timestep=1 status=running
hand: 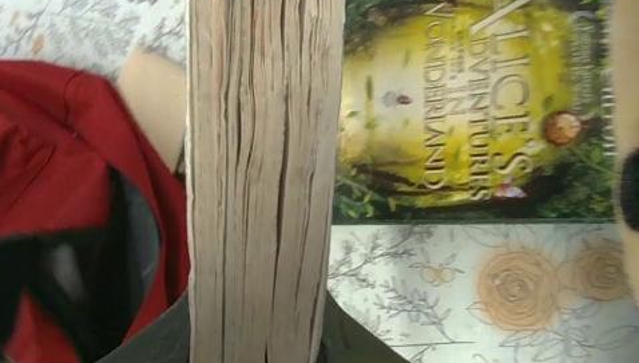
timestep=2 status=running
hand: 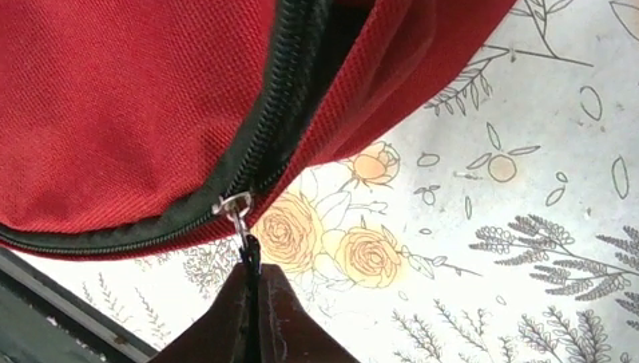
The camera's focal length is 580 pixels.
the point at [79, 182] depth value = 0.163 m.
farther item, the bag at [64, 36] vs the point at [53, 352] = The point at [53, 352].
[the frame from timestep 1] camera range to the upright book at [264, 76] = 0.078 m.
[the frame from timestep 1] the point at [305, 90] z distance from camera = 0.080 m.
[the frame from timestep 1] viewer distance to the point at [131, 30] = 0.507 m.
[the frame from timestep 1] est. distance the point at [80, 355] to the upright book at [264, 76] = 0.329 m.
